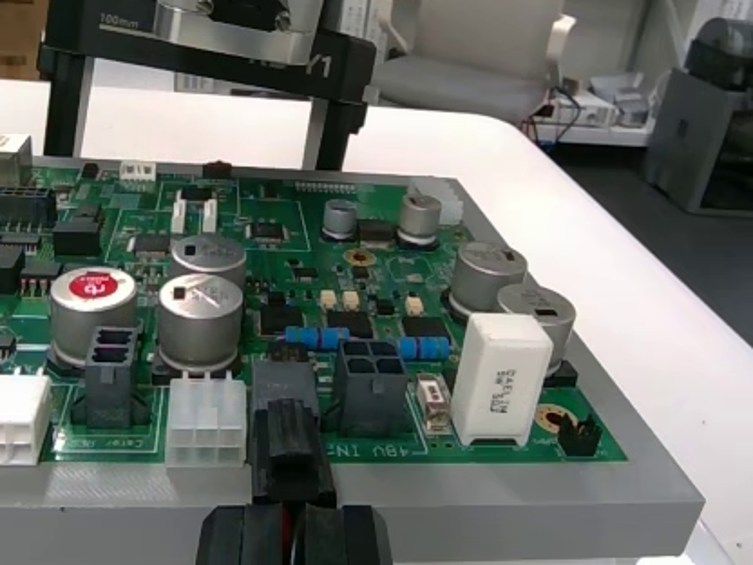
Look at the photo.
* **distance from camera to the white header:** 0.12 metres
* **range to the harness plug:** 0.11 metres
